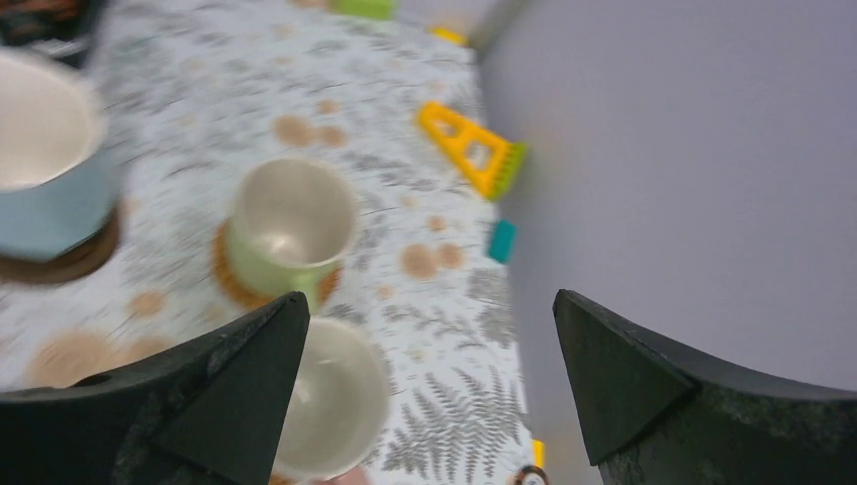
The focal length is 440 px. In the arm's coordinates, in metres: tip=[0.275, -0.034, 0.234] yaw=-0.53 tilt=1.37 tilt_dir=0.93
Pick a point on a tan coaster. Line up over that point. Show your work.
Tan coaster: at (84, 258)
Going straight down, the gripper lands at: (290, 395)
Error right in the picture ≈ -0.154 m
Error up in the picture ≈ 0.079 m
Picture right, in the arm's axes = (cos(yaw), sin(yaw)) = (cos(-0.53), sin(-0.53)) = (0.863, -0.506)
Picture up, in the arm's axes = (-sin(yaw), cos(yaw)) = (0.506, 0.863)
Move = error right × picture right + error up × picture up = -0.154 × (0.863, -0.506) + 0.079 × (0.506, 0.863) = (-0.093, 0.146) m
New position = tip + move = (0.275, -0.034) + (-0.093, 0.146) = (0.182, 0.112) m
Length of the move = √((-0.093)² + 0.146²) = 0.173 m
Lined up already (within 0.02 m)? 0.173 ≥ 0.02, so no
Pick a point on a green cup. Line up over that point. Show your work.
Green cup: at (293, 219)
Going straight down, the gripper lands at: (290, 395)
Error right in the picture ≈ -0.025 m
Error up in the picture ≈ 0.124 m
Picture right, in the arm's axes = (cos(yaw), sin(yaw)) = (cos(-0.53), sin(-0.53)) = (0.863, -0.506)
Picture up, in the arm's axes = (-sin(yaw), cos(yaw)) = (0.506, 0.863)
Move = error right × picture right + error up × picture up = -0.025 × (0.863, -0.506) + 0.124 × (0.506, 0.863) = (0.041, 0.120) m
New position = tip + move = (0.275, -0.034) + (0.041, 0.120) = (0.316, 0.086) m
Length of the move = √(0.041² + 0.120²) = 0.127 m
Lined up already (within 0.02 m)? 0.127 ≥ 0.02, so no
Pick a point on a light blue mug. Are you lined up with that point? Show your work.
Light blue mug: at (73, 177)
Going straight down, the gripper lands at: (290, 395)
Error right in the picture ≈ -0.145 m
Error up in the picture ≈ 0.082 m
Picture right, in the arm's axes = (cos(yaw), sin(yaw)) = (cos(-0.53), sin(-0.53)) = (0.863, -0.506)
Picture up, in the arm's axes = (-sin(yaw), cos(yaw)) = (0.506, 0.863)
Move = error right × picture right + error up × picture up = -0.145 × (0.863, -0.506) + 0.082 × (0.506, 0.863) = (-0.084, 0.144) m
New position = tip + move = (0.275, -0.034) + (-0.084, 0.144) = (0.191, 0.110) m
Length of the move = √((-0.084)² + 0.144²) = 0.167 m
Lined up (within 0.02 m)? 0.167 ≥ 0.02, so no
